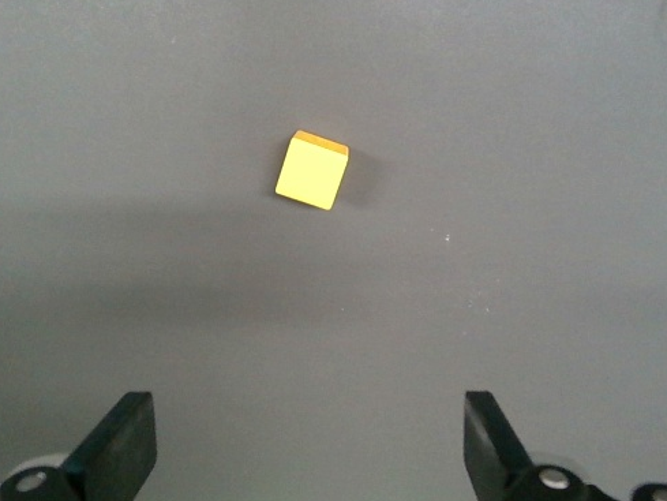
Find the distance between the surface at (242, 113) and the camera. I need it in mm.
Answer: 479
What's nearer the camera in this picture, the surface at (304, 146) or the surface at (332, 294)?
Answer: surface at (304, 146)
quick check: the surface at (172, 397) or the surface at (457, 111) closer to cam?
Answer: surface at (457, 111)
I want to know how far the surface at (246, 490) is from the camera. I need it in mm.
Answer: 623
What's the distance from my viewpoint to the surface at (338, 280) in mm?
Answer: 533
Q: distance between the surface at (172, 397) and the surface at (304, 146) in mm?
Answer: 324
